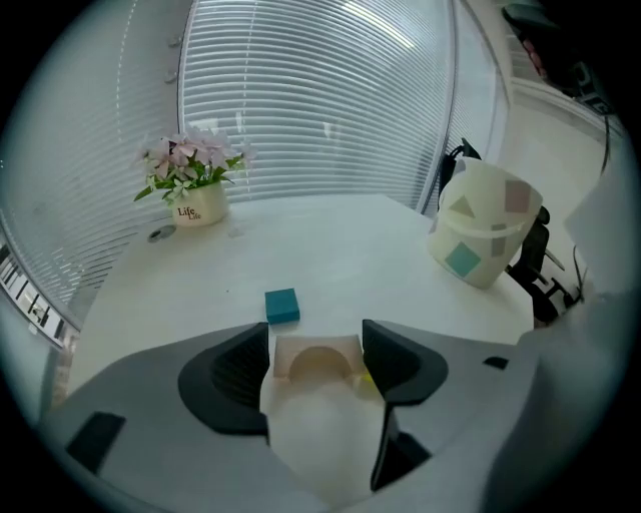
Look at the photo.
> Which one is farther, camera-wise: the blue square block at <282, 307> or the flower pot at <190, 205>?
the flower pot
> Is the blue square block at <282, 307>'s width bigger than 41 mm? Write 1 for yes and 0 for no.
0
